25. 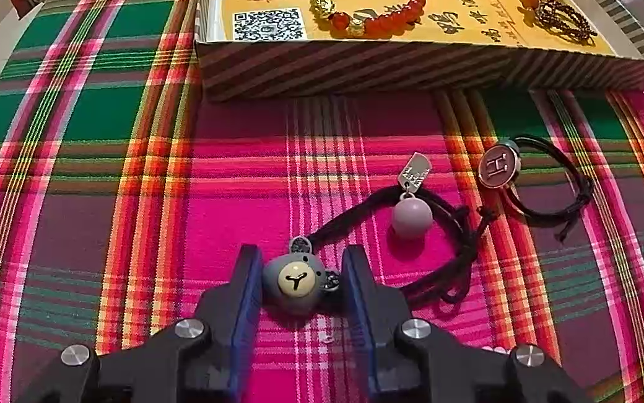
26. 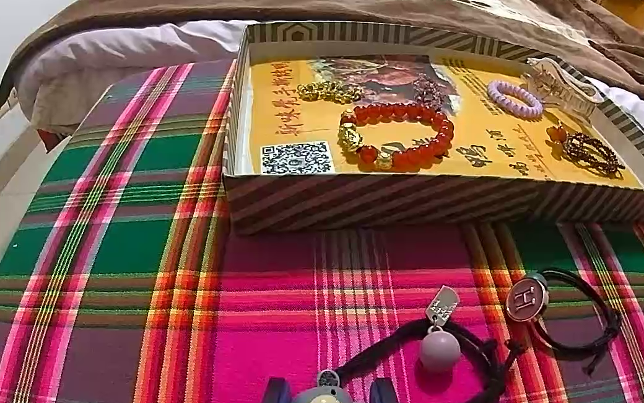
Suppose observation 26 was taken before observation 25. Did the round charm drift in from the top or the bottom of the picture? The bottom.
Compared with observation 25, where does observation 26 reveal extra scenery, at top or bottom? Top.
